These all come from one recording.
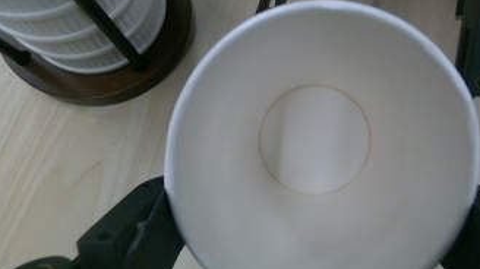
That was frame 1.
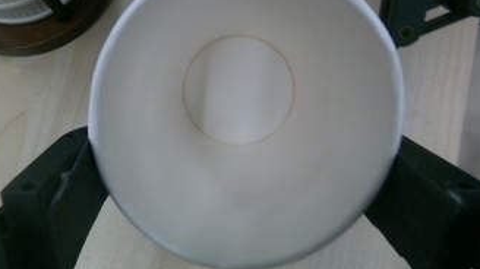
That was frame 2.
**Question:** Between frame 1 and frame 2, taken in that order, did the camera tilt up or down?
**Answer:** down

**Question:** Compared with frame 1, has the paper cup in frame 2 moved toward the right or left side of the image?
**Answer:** left

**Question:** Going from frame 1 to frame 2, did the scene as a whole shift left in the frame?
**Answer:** yes

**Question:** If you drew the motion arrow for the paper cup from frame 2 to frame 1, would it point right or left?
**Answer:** right

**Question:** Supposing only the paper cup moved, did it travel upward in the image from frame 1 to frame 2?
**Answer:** yes

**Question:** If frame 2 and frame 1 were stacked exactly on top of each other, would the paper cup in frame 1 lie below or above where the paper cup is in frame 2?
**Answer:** below

